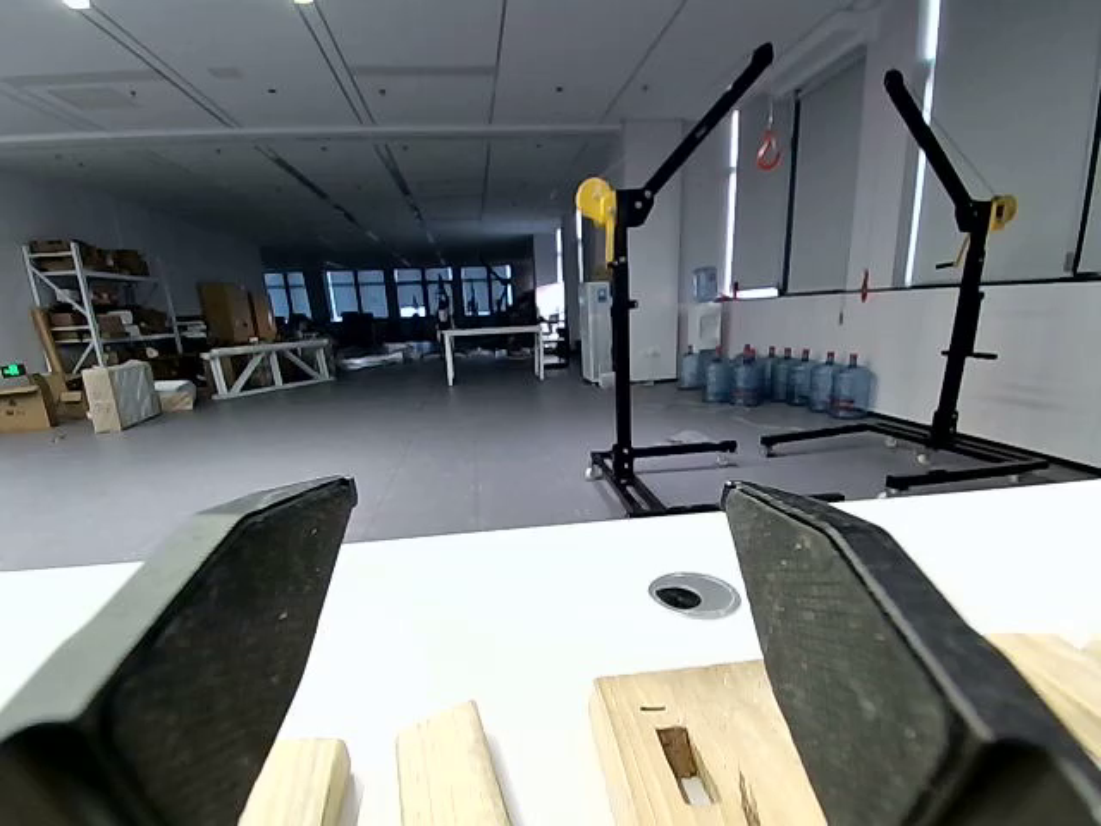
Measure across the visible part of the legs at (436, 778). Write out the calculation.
Actual size ≈ 3.5 cm
Endpoints: (400, 789), (492, 762)
Size in the image = sqrt((492 - 400)^2 + (789 - 762)^2) = 96 px
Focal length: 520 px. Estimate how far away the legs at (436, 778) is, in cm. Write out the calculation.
Distance = focal length * actual size / size in the image = 520 * 3.5 / 96 = 19.0 cm
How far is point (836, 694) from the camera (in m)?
0.062
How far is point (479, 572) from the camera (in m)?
0.398
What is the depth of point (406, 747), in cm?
21.4
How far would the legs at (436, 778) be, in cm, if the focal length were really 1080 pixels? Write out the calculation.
Distance = focal length * actual size / size in the image = 1080 * 3.5 / 96 = 39.4 cm
